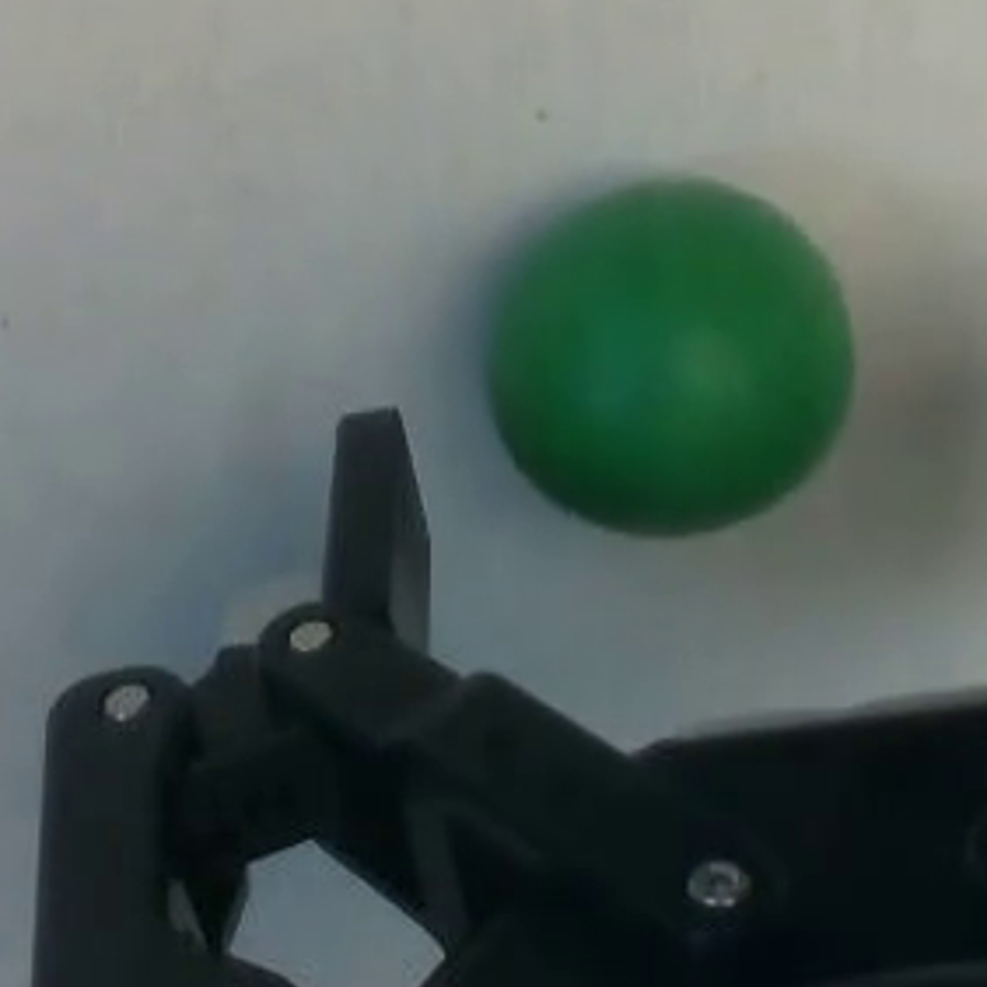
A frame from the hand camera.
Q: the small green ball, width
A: 4.2 cm
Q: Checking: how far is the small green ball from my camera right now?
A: 23.8 cm
